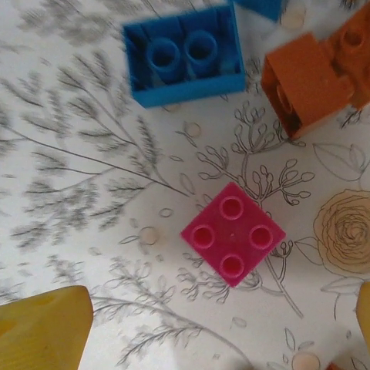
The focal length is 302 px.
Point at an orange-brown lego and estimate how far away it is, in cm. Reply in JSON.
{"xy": [342, 65], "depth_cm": 11.7}
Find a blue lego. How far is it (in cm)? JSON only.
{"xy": [184, 54], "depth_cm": 13.4}
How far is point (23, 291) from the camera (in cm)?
14.7
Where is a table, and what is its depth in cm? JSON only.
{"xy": [89, 193], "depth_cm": 14.7}
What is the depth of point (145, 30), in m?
0.126
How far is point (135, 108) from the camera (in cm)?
14.7
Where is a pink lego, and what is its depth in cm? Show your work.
Pixel: (233, 233)
Edge pixels: (206, 207), (260, 261)
Apparent size = √((260 − 206)² + (261 − 207)²) = 76 px
True size ≈ 3.1 cm
Distance from the camera = focal length × true size / apparent size = 302 × 3.1 / 76 = 12.3 cm
